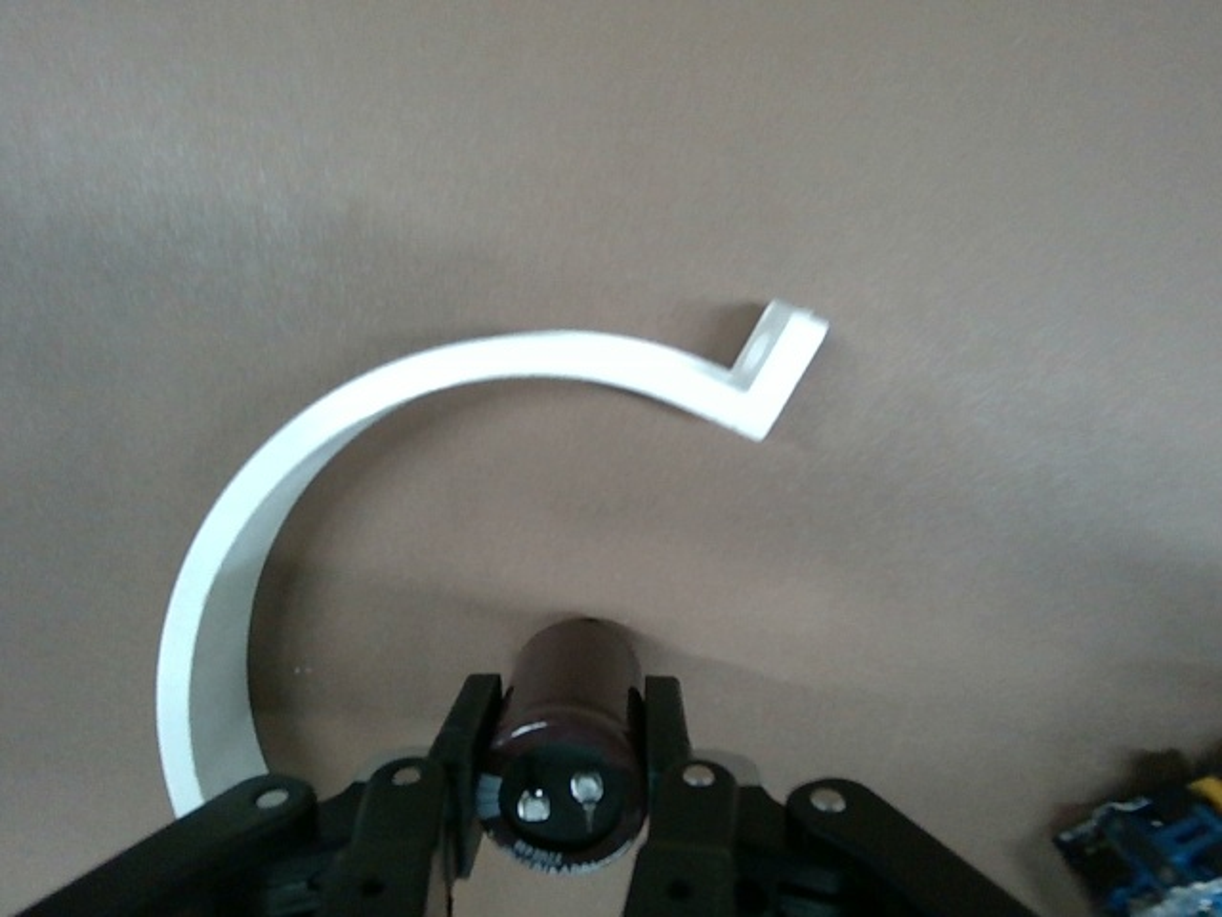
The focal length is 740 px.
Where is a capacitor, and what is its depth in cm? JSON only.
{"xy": [566, 736], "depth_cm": 12.5}
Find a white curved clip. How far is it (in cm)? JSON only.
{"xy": [379, 407], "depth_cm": 13.6}
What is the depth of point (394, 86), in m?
0.149
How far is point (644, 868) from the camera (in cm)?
8.9
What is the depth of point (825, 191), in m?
0.153
